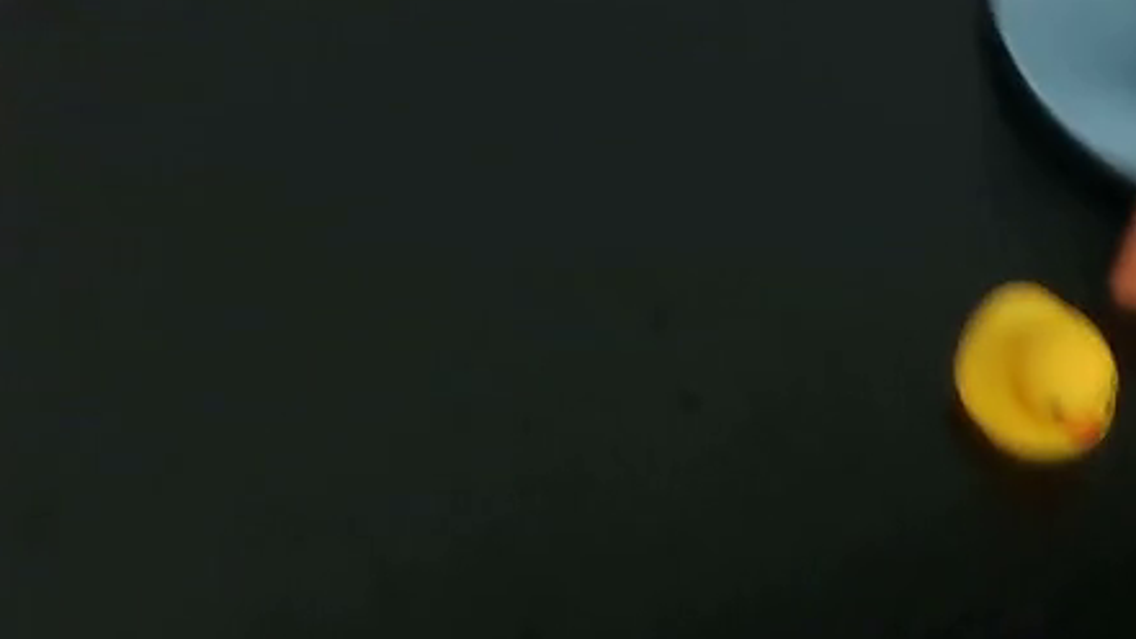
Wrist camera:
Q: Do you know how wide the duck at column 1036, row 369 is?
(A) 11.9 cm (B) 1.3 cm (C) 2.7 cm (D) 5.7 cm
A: (D) 5.7 cm
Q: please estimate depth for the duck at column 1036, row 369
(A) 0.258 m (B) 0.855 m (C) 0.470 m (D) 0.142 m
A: (C) 0.470 m
